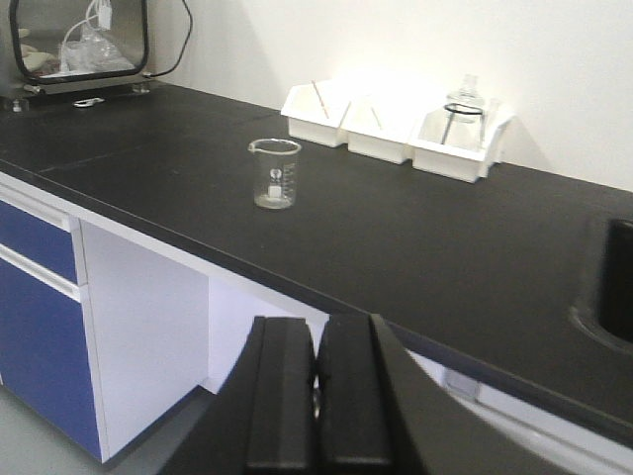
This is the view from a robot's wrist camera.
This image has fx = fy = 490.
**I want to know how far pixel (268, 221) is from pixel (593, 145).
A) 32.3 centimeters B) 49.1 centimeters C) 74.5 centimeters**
C

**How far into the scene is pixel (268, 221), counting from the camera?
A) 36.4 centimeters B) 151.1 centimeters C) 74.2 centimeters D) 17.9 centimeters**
C

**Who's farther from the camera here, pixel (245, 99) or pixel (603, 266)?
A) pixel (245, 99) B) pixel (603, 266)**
A

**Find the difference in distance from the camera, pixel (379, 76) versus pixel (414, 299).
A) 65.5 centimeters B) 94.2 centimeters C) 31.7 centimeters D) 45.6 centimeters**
A

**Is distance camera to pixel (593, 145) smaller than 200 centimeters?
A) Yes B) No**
A

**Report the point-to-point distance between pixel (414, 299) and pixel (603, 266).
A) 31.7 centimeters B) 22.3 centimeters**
A

